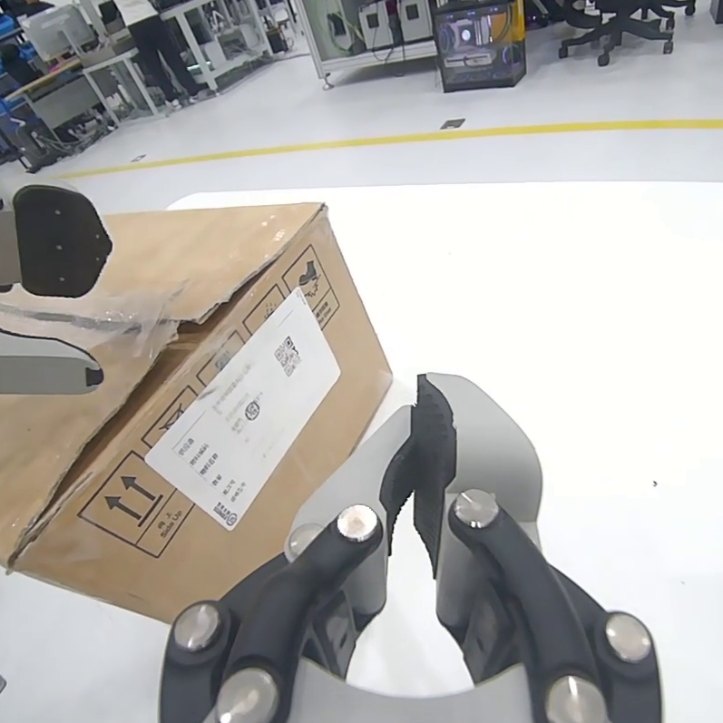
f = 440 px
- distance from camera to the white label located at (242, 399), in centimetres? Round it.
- 23 cm
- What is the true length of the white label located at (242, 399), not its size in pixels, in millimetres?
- 123 mm
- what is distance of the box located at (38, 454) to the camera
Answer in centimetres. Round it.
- 18 cm
